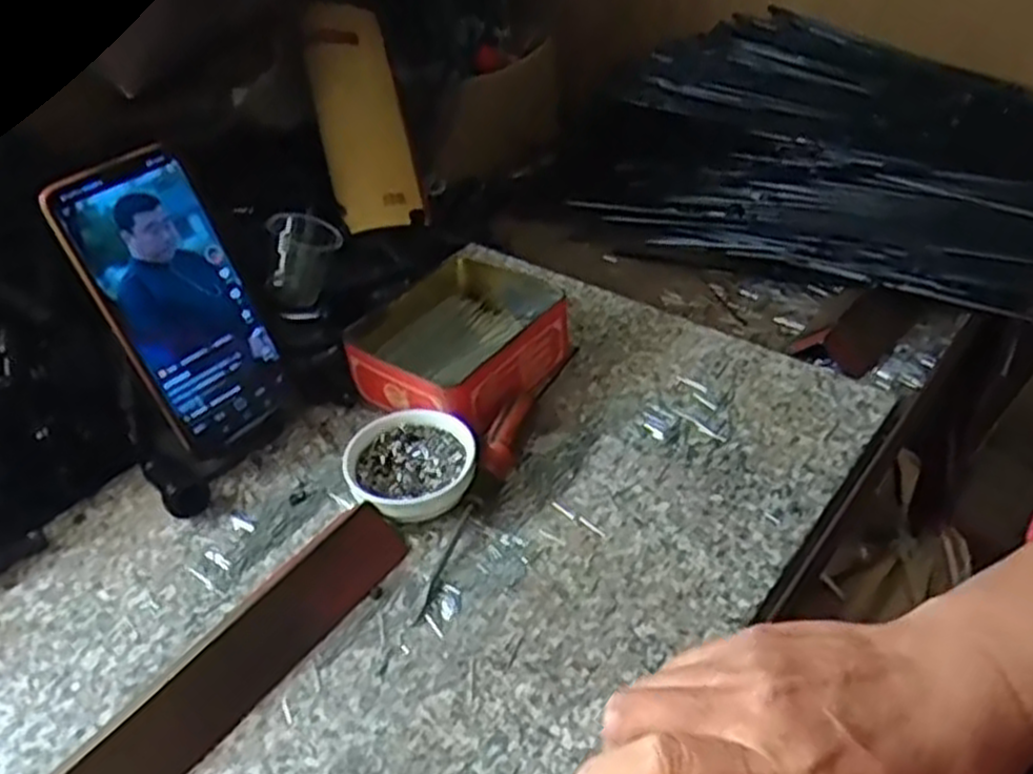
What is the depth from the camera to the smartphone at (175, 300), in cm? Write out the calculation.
Edges: (91, 167), (246, 439)
Physical span across the view ≈ 17.6 cm
Apparent span = √((246 - 91)² + (439 - 167)²) = 313 px
Focal length ≈ 830 px
Distance from the camera = focal length × physical span / apparent span = 830 × 17.6 / 313 = 46.7 cm
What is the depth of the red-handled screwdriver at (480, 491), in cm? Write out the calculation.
Edges: (504, 408), (422, 619)
Physical span across the view ≈ 12.7 cm
Apparent span = √((504 - 422)² + (619 - 408)²) = 226 px
Distance from the camera = focal length × physical span / apparent span = 830 × 12.7 / 226 = 46.6 cm
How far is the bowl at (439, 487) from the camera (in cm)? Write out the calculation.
Edges: (342, 465), (476, 465)
Physical span across the view ≈ 7.6 cm
Apparent span = 476 - 342 = 134 px
Distance from the camera = focal length × physical span / apparent span = 830 × 7.6 / 134 = 47.1 cm
